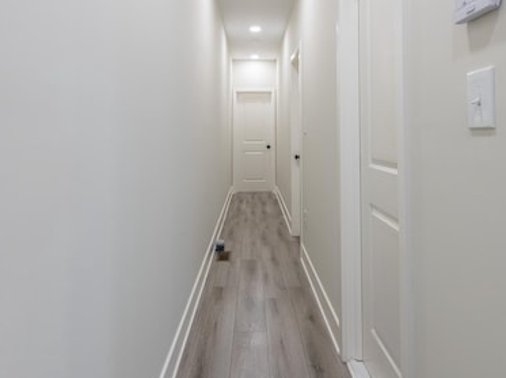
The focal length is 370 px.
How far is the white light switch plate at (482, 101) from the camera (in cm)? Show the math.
Endpoints: (480, 68), (481, 129)
Actual span: about 13.4 cm
Apparent span = sqrt((481 - 480)^2 + (129 - 68)^2) = 61 px
Depth = focal length * actual span / apparent span = 370 * 13.4 / 61 = 81.3 cm
